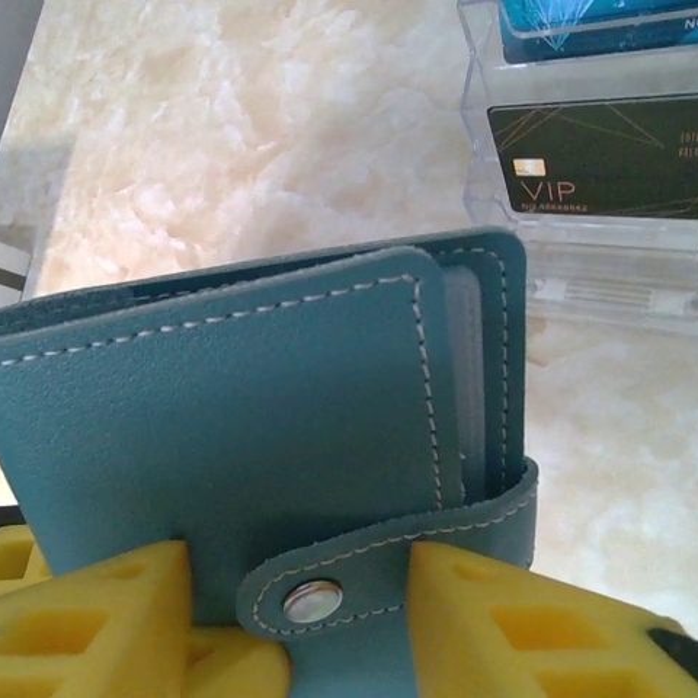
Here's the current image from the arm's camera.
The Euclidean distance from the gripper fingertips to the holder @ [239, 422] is 3 cm.
